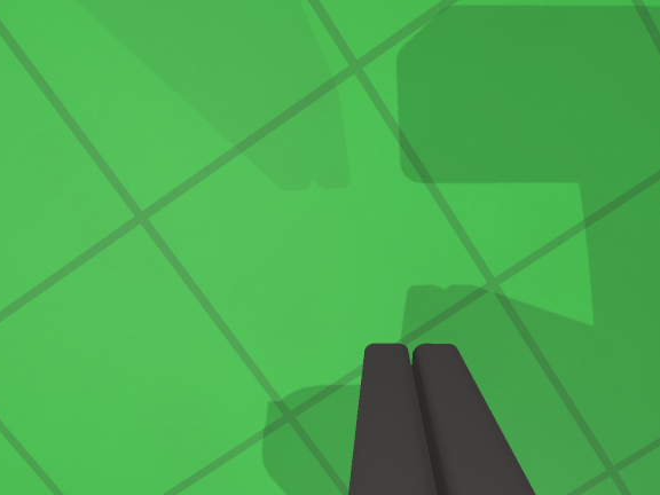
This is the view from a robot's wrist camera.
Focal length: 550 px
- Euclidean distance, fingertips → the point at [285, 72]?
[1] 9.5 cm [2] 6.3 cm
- 2
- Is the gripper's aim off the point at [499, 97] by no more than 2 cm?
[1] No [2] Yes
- 1
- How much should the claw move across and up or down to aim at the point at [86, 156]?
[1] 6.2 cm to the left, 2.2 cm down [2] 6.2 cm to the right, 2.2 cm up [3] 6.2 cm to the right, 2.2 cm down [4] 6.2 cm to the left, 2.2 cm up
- 4
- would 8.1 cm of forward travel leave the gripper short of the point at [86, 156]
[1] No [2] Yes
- 1
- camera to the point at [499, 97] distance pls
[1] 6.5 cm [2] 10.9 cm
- 2
